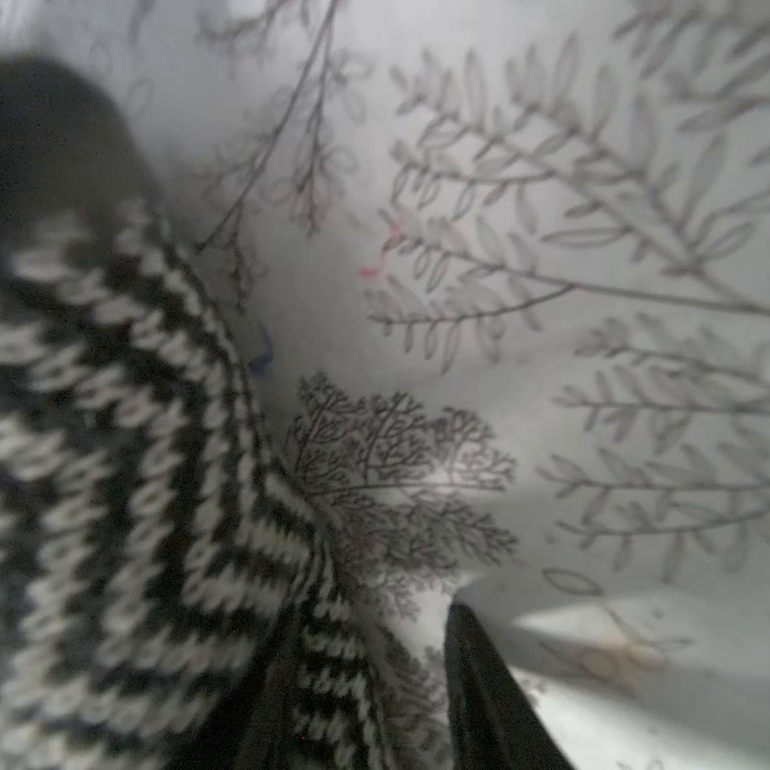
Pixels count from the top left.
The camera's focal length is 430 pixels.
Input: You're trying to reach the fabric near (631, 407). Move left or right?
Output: right
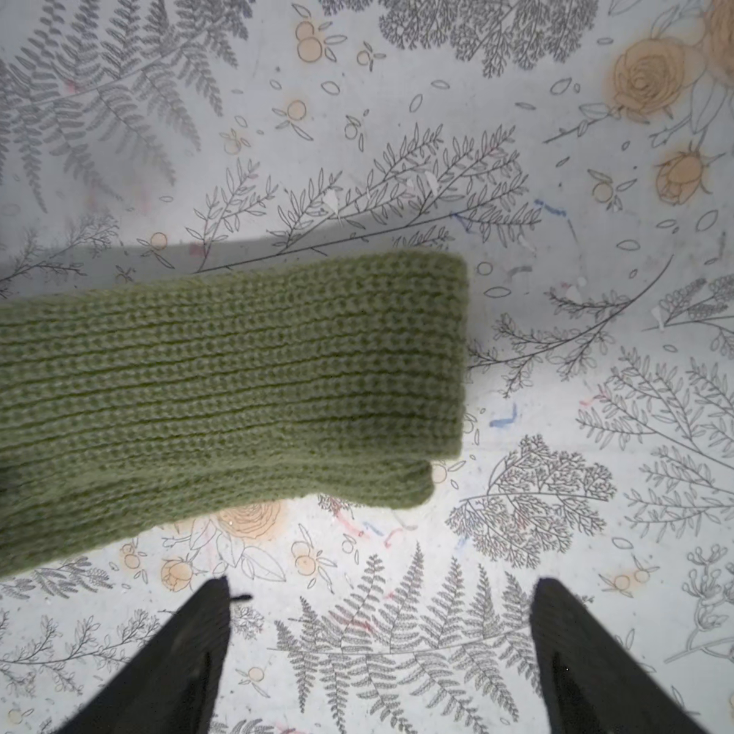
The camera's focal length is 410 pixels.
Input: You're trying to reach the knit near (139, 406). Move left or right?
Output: left
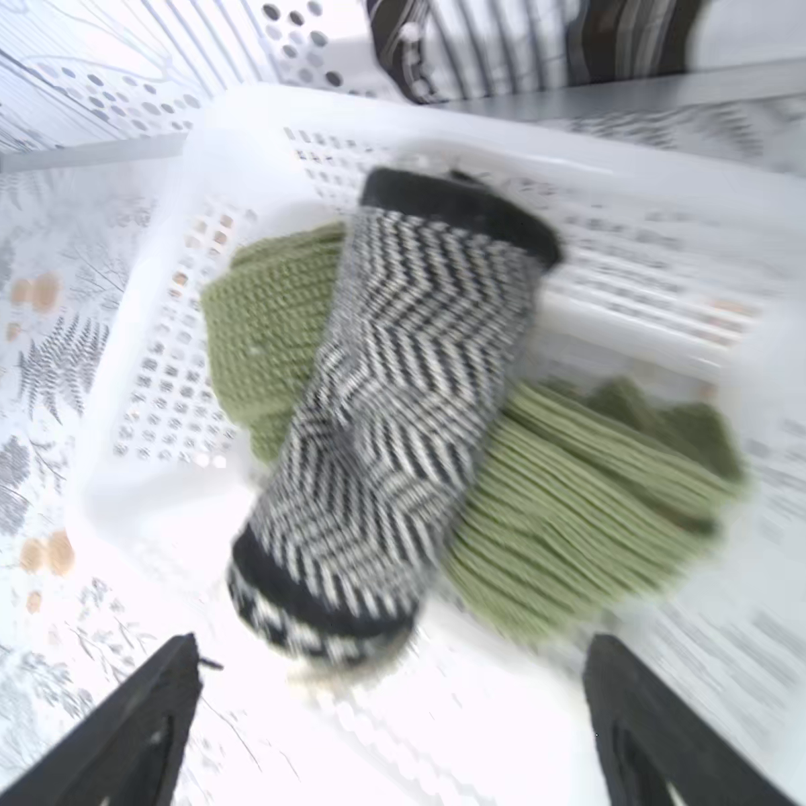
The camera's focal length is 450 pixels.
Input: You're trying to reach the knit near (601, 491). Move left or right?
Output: right
